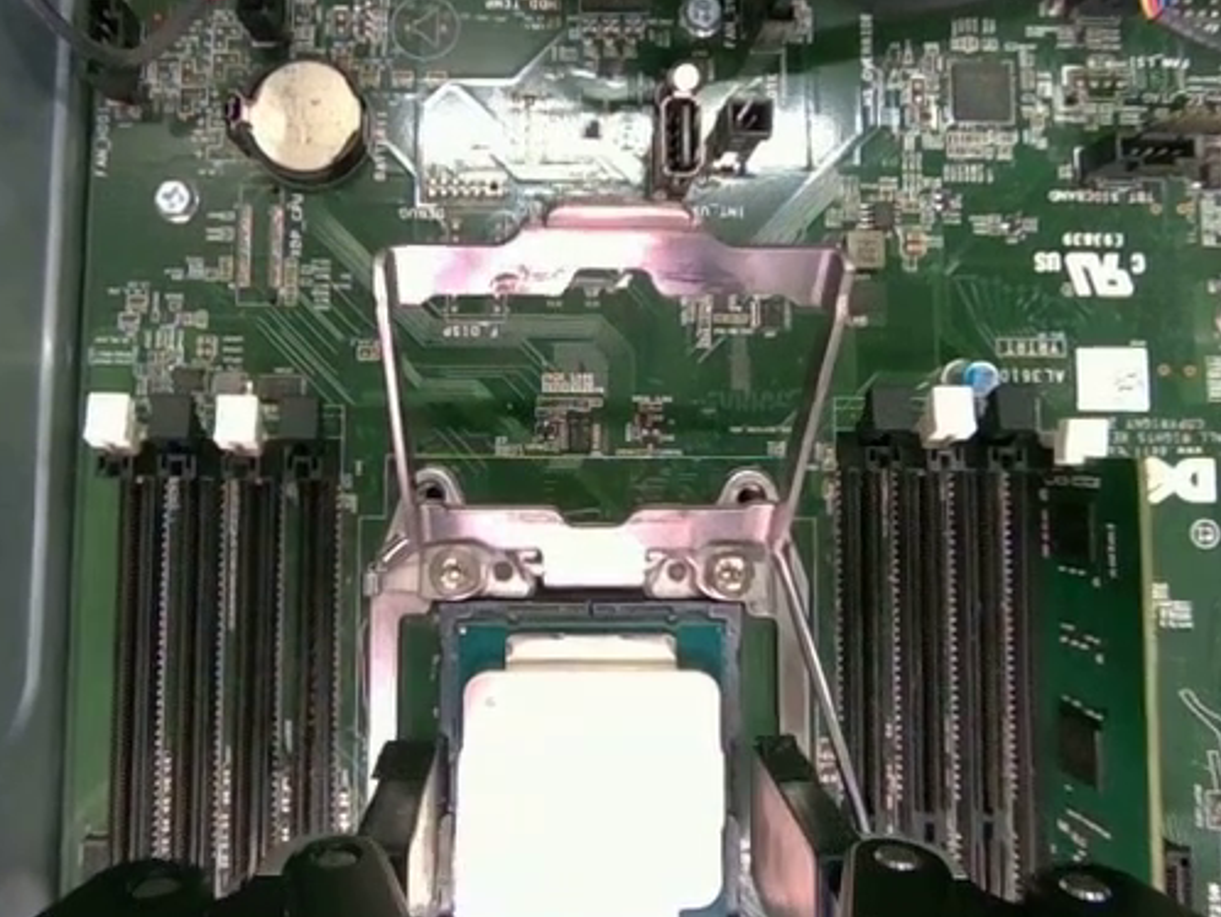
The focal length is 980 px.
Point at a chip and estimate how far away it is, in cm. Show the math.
Pixel: (981, 94)
Edge pixels: (950, 91), (1013, 91)
Size in pixels = 1013 - 950 = 63 px
Physical size ≈ 1.2 cm
Distance from the camera = focal length * physical size / size in pixels = 980 * 1.2 / 63 = 18.7 cm
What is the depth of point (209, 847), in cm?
16.4
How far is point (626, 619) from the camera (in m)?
0.16
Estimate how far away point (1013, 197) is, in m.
0.18
